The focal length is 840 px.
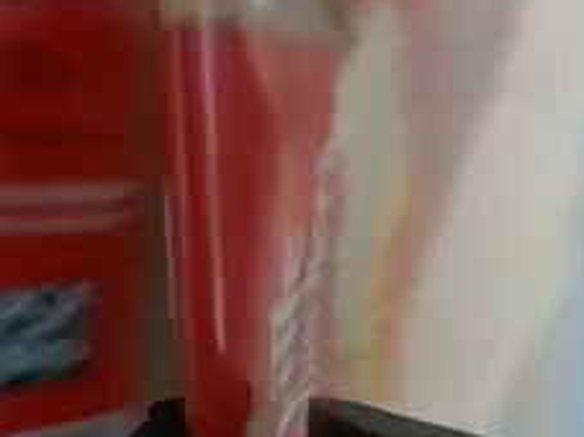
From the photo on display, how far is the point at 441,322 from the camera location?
0.24m

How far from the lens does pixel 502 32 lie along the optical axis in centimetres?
23.6

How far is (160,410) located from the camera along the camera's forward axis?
0.10 meters

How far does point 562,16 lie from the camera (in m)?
0.24

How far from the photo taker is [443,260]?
240 millimetres

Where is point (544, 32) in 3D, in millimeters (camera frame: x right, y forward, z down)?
(66, 239, -49)

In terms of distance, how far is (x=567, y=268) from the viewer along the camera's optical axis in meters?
0.25

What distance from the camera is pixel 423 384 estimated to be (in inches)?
9.60

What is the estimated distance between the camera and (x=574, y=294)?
252 millimetres

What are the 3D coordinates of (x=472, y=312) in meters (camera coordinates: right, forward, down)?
(0.050, 0.246, 0.027)

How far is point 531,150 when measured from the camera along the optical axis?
0.24 meters

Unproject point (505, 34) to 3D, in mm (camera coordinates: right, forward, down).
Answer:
(55, 237, -48)

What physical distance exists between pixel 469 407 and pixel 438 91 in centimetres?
9.1
